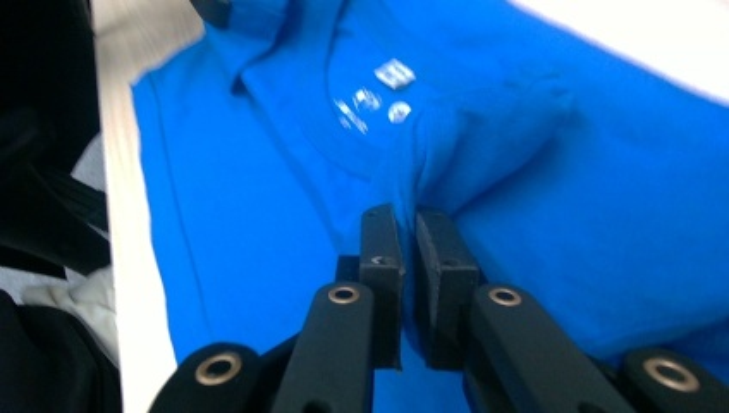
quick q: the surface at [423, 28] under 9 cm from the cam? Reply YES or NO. NO.
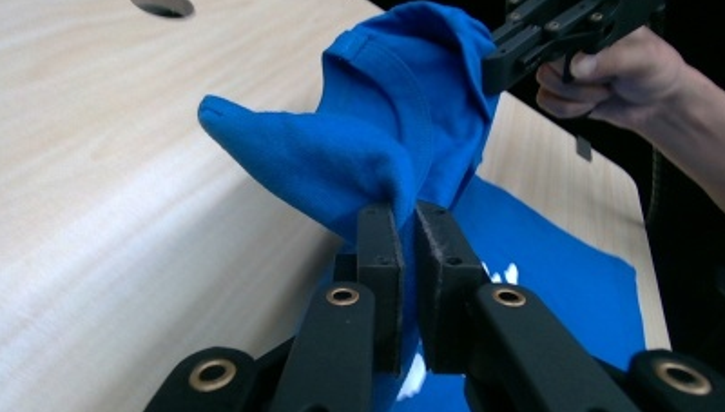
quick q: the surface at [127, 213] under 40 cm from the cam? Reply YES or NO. YES.
